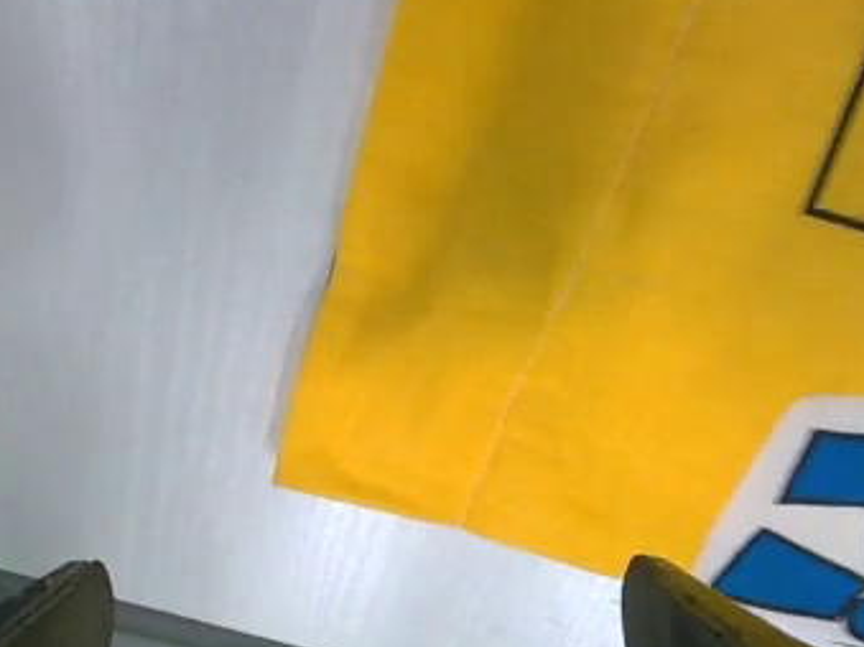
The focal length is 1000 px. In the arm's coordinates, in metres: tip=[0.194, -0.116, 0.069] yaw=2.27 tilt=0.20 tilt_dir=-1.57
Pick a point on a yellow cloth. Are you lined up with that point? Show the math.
Yellow cloth: at (760, 154)
Where the gripper would land: (414, 340)
Offset right in the image ~ 0.055 m
Offset up in the image ~ 0.044 m
Image right, in the arm's axes = (cos(yaw), sin(yaw)) = (cos(2.27), sin(2.27)) = (-0.644, 0.765)
Image up, in the arm's axes = (-sin(yaw), cos(yaw)) = (-0.765, -0.644)
Move = offset right * image right + offset up * image up = 0.055 * (-0.644, 0.765) + 0.044 * (-0.765, -0.644) = (-0.069, 0.014) m
Goal = tip + move = (0.194, -0.116) + (-0.069, 0.014) = (0.125, -0.102) m
Length of the move = sqrt((-0.069)**2 + 0.014**2) = 0.070 m
Lined up (within 0.02 m)? 0.070 >= 0.02, so no
